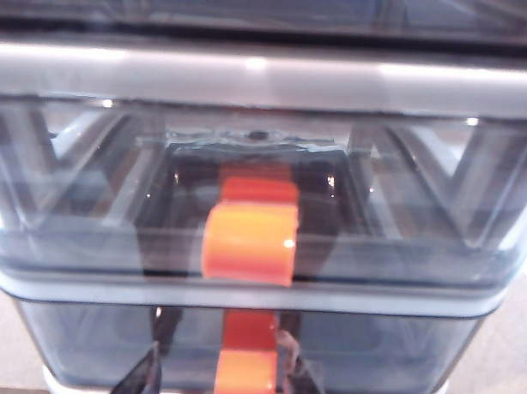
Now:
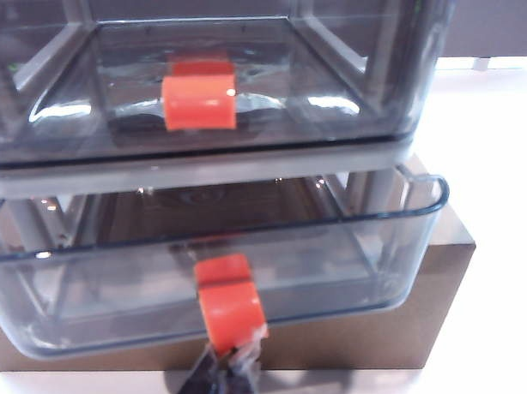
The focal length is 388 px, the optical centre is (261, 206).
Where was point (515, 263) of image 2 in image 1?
out of view
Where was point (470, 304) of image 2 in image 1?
out of view
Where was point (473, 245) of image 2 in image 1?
out of view
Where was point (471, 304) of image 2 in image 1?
out of view
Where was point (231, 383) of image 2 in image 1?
on the gripper
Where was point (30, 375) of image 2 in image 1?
out of view
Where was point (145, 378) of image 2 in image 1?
out of view
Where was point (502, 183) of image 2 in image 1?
out of view
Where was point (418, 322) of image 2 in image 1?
out of view
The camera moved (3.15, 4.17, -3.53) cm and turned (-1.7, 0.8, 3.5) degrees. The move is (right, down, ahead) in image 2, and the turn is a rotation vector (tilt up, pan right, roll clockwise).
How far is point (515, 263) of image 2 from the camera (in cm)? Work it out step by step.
Same point in image 1: out of view, so can't triangulate
Depth by eye ≈ 29.0 cm
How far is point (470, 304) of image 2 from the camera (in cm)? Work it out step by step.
Same point in image 1: out of view, so can't triangulate
Depth by eye ≈ 25.7 cm
